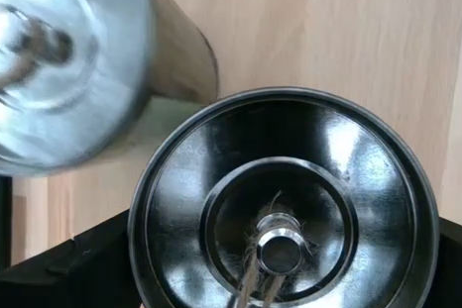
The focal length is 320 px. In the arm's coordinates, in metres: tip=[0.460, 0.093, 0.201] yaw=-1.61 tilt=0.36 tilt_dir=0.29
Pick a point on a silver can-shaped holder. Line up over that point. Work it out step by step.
Silver can-shaped holder: pixel (283, 212)
Where the gripper would land: (273, 216)
Error right in the image ≈ 0.003 m
Error up in the image ≈ 0.005 m
Image right, in the arm's axes = (cos(yaw), sin(yaw)) = (cos(-1.61), sin(-1.61)) = (-0.039, -0.999)
Image up, in the arm's axes = (-sin(yaw), cos(yaw)) = (0.999, -0.039)
Move = error right · image right + error up · image up = 0.003 · (-0.039, -0.999) + 0.005 · (0.999, -0.039) = (0.005, -0.003) m
New position = tip + move = (0.460, 0.093) + (0.005, -0.003) = (0.465, 0.090) m
Length of the move = √(0.005² + (-0.003)²) = 0.006 m
Lined up before the move (within 0.02 m)? 0.006 < 0.02, so yes
